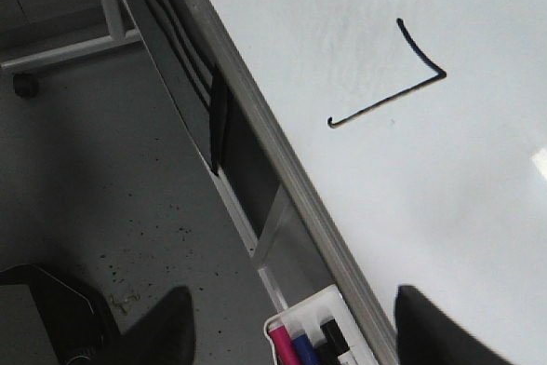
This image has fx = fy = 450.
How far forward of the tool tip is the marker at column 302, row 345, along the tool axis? 240 millimetres
